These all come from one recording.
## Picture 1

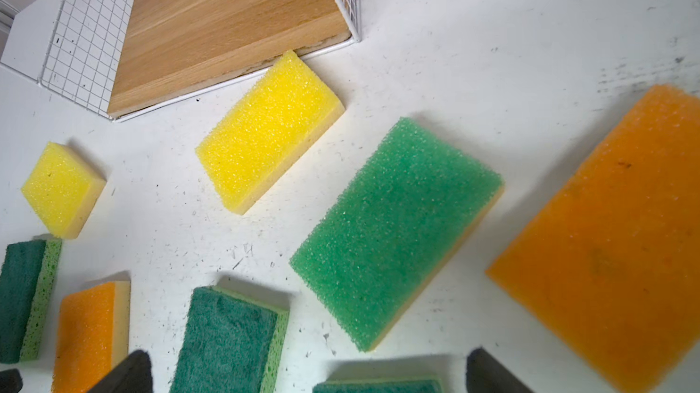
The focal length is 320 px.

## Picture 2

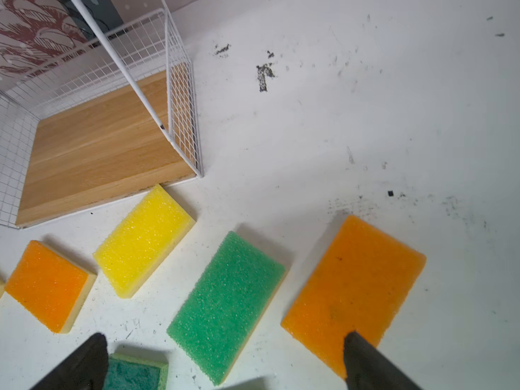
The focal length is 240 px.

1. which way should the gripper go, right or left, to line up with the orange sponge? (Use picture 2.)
right
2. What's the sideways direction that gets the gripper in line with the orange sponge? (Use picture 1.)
right
